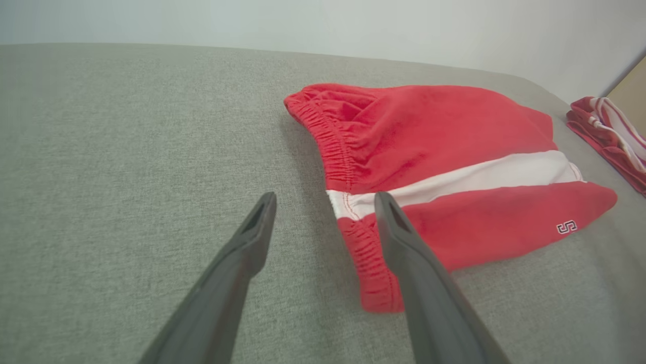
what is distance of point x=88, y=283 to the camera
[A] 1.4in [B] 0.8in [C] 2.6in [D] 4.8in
D
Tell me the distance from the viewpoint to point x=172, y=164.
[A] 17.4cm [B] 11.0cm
A
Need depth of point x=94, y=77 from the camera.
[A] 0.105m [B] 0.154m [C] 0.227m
C
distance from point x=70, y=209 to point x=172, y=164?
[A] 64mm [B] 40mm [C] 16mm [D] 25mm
A
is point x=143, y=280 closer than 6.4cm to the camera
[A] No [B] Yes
A
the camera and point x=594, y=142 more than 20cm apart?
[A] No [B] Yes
B
